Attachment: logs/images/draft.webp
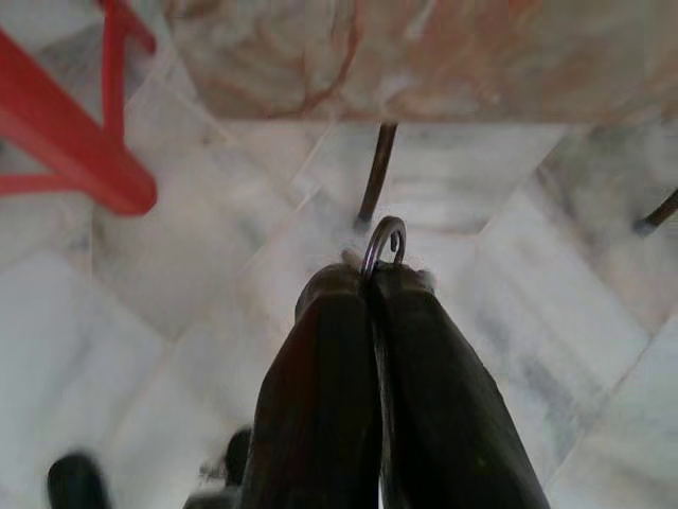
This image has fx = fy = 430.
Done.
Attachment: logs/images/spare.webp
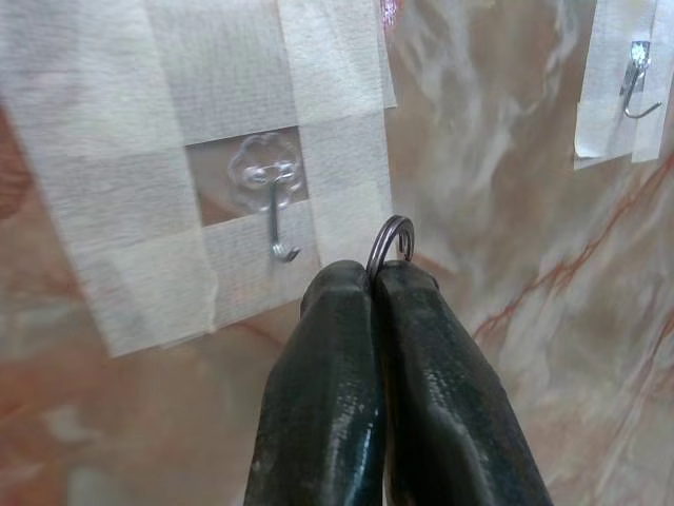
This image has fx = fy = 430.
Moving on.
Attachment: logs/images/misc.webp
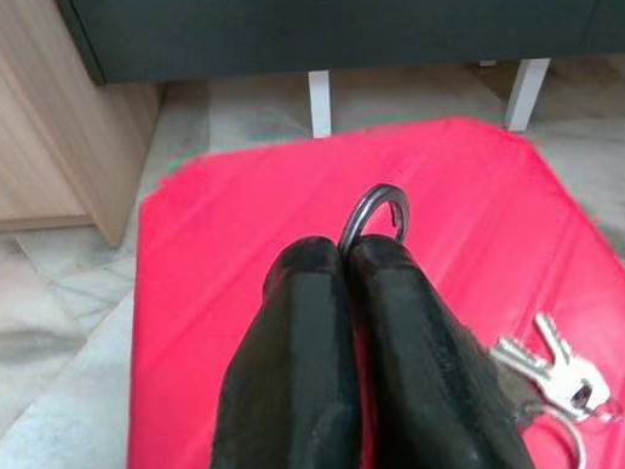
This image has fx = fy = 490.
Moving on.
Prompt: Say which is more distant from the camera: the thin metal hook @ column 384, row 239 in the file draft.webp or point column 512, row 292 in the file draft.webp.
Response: Point column 512, row 292 in the file draft.webp.

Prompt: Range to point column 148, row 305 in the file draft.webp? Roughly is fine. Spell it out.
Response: Sixty-six centimetres.

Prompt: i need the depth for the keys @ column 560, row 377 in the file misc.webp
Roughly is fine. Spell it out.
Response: Twenty-one centimetres.

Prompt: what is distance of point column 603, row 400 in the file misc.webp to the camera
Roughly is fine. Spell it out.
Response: Twenty centimetres.

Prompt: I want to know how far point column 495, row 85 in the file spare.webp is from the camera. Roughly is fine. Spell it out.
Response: Seventeen centimetres.

